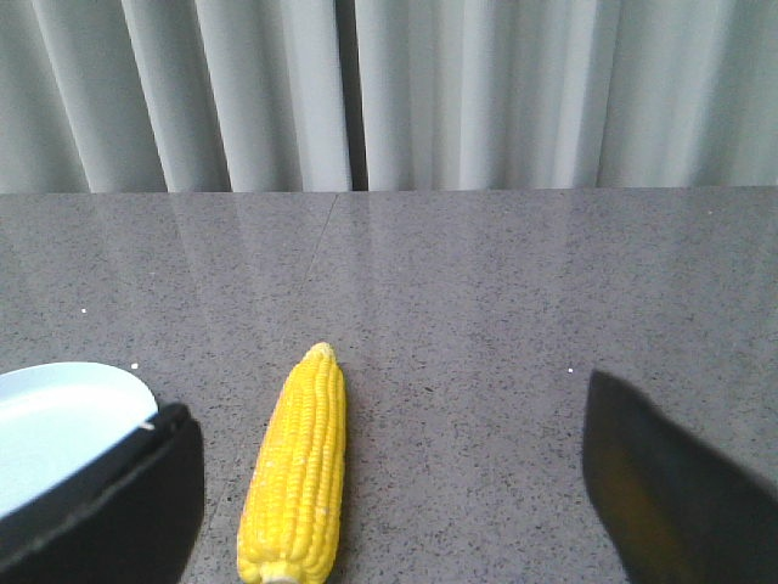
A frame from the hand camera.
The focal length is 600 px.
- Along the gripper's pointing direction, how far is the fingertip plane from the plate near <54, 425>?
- About 25.6 centimeters.
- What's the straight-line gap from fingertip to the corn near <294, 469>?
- 22.2 centimeters.
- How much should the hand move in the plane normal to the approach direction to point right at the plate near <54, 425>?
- Move 23.4 centimeters left and 17.1 centimeters down.
